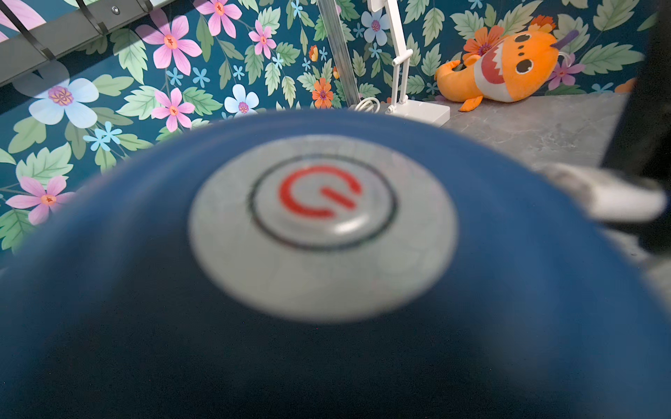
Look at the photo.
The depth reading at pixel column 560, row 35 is 435 mm.
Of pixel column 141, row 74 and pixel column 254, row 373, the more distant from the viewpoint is pixel column 141, row 74.
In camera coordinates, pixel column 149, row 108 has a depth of 419 mm.
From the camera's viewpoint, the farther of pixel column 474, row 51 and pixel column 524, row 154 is pixel column 474, row 51.
